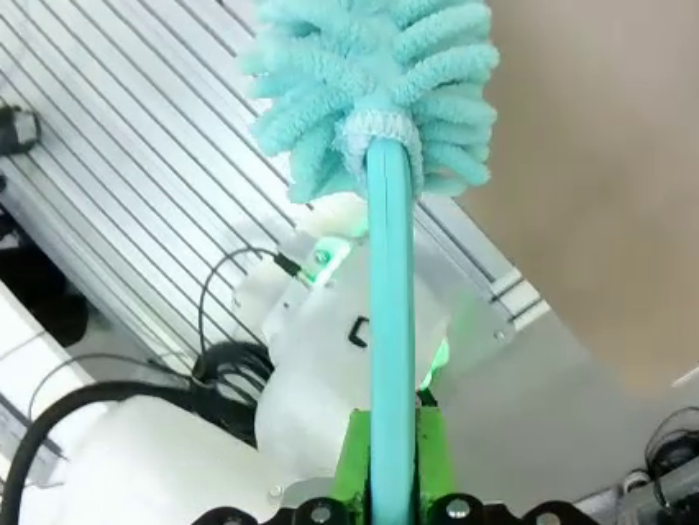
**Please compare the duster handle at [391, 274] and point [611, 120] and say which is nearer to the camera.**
the duster handle at [391, 274]

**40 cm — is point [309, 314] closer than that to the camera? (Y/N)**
N

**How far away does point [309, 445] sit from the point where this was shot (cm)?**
39.0 cm

